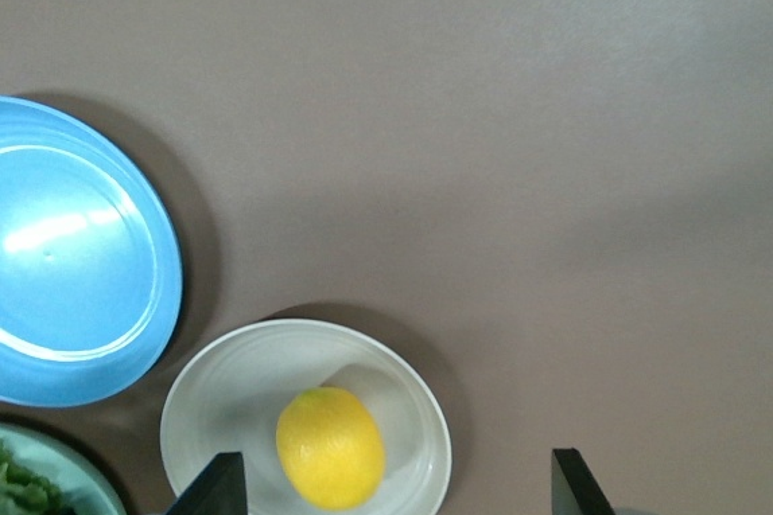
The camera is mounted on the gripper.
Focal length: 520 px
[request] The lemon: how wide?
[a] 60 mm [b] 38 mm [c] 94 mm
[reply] [a] 60 mm
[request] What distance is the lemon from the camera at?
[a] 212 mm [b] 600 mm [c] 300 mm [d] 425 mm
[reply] [c] 300 mm
